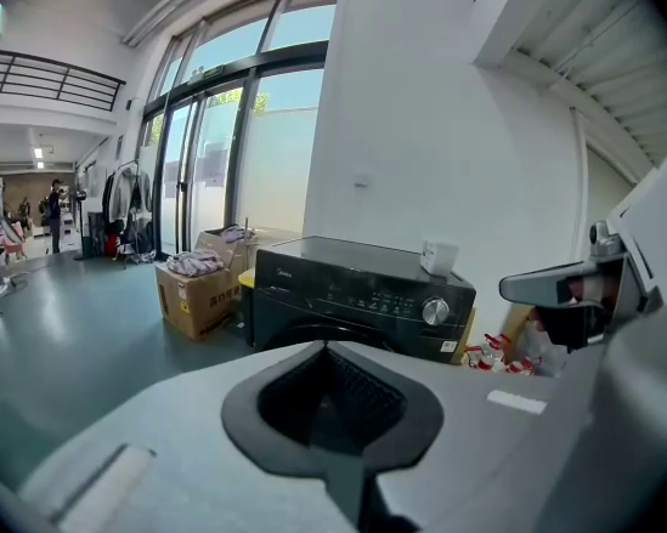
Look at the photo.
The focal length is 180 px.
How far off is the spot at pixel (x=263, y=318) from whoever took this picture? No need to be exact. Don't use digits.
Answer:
Two feet
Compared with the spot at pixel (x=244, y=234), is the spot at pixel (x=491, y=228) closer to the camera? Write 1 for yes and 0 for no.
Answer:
1
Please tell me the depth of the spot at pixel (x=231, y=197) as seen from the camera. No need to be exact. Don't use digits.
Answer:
Six feet
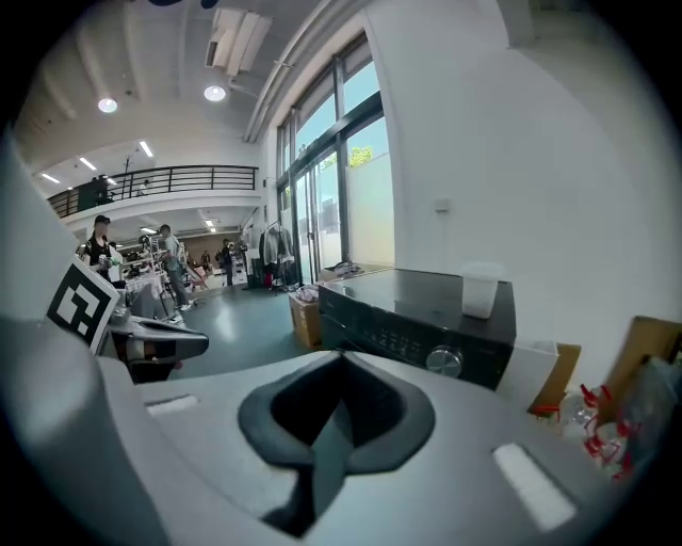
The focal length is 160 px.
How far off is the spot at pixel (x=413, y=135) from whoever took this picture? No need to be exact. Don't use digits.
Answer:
Three feet
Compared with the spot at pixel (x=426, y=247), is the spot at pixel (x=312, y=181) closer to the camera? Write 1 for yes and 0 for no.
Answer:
0
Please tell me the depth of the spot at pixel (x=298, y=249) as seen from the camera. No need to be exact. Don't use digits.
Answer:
Twelve feet
